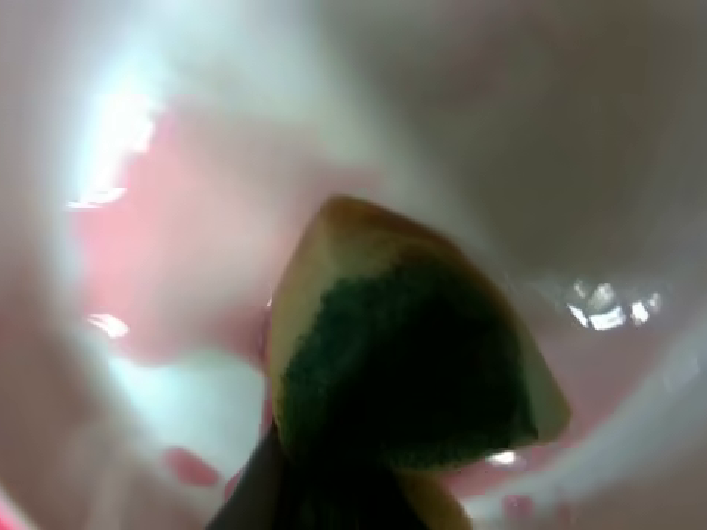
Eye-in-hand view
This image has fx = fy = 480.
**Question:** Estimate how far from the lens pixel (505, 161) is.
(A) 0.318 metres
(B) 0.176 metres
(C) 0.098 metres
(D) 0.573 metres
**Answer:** (C) 0.098 metres

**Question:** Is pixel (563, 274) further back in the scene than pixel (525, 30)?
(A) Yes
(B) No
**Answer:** (A) Yes

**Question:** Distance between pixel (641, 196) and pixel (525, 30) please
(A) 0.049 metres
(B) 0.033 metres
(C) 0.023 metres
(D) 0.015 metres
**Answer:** (A) 0.049 metres

